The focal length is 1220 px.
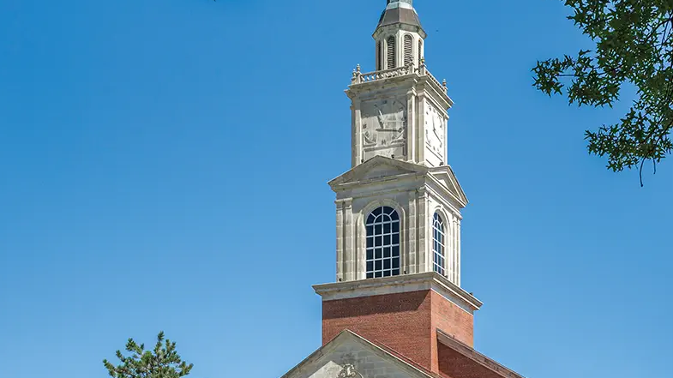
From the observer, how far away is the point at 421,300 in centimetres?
5662

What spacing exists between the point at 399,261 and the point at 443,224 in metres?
3.68

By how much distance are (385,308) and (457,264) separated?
18.9ft

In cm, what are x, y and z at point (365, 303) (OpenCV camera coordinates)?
(139, 544, 5770)

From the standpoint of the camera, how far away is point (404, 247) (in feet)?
190

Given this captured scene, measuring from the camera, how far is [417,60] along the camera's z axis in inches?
2399

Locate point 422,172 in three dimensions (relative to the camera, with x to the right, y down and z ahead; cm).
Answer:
(406, -76, 5768)

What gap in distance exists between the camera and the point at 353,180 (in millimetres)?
59531

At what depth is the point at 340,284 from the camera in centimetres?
5824

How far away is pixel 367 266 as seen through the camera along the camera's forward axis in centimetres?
5901

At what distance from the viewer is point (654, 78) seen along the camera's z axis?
439 inches

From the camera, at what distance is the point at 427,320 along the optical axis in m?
56.2

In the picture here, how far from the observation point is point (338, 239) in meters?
59.4

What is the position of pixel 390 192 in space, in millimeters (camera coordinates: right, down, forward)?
(2609, 172, 58793)

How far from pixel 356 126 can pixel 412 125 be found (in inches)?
120
